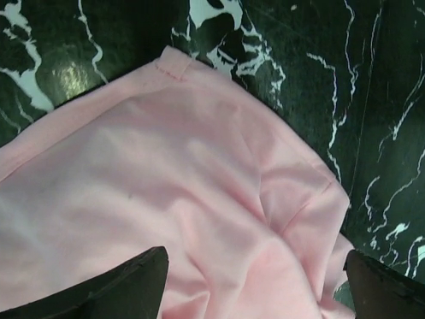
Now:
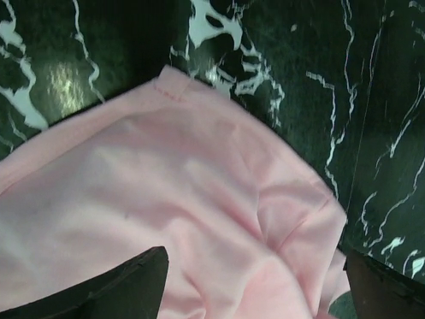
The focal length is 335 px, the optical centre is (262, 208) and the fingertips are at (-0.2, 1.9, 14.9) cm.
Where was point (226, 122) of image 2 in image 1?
[228, 103]
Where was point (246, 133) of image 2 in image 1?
[248, 115]
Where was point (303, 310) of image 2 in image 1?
[307, 294]
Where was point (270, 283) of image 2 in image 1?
[274, 265]
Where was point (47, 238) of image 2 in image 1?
[53, 216]
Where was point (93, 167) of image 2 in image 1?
[97, 147]
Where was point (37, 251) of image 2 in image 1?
[43, 228]
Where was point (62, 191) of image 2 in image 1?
[68, 170]
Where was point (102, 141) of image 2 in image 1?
[106, 122]
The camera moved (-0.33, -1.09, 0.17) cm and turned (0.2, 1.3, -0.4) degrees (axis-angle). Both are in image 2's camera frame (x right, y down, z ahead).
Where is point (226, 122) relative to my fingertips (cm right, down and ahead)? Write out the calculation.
Same point in image 1: (228, 103)
Lens distortion: small
With the camera's turn undone = (228, 103) rotated by (-0.2, -1.3, 0.4) degrees = (221, 104)
Shift in y = 104 - 122 = -18 px
Pixels from centre = 104 - 208 = -104 px
Depth = (focal length * move down - pixels from centre * move ahead) / shift = (335 * (-1.09) - (-104) * 0.17) / (-18) = (-365.15 - (-17.68)) / (-18) = -347.47 / (-18) = 19.3 cm
Right of the camera = (x - centre x) * depth / focal length = (226 - 262) * 19.3 / 335 = -2.1 cm
Down from the camera = (y - centre y) * depth / focal length = (122 - 208) * 19.3 / 335 = -5.0 cm
Offset = (right, down, depth) - fingertips = (-2.1, -5.0, 19.3) - (-0.2, 1.9, 14.9) = (-1.9, -6.9, 4.4) cm
Between the fingers? no
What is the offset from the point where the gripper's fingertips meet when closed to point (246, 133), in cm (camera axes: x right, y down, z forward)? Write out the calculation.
Same point in image 1: (248, 115)
Lens distortion: small
With the camera's turn undone = (248, 115) rotated by (-0.2, -1.3, 0.4) degrees = (241, 116)
Shift in y = 116 - 133 = -17 px
Pixels from centre = 116 - 208 = -92 px
Depth = (focal length * move down - pixels from centre * move ahead) / shift = (335 * (-1.09) - (-92) * 0.17) / (-17) = (-365.15 - (-15.64)) / (-17) = -349.51 / (-17) = 20.6 cm
Right of the camera = (x - centre x) * depth / focal length = (246 - 262) * 20.6 / 335 = -1.0 cm
Down from the camera = (y - centre y) * depth / focal length = (133 - 208) * 20.6 / 335 = -4.6 cm
Offset = (right, down, depth) - fingertips = (-1.0, -4.6, 20.6) - (-0.2, 1.9, 14.9) = (-0.8, -6.5, 5.7) cm
Between the fingers? no
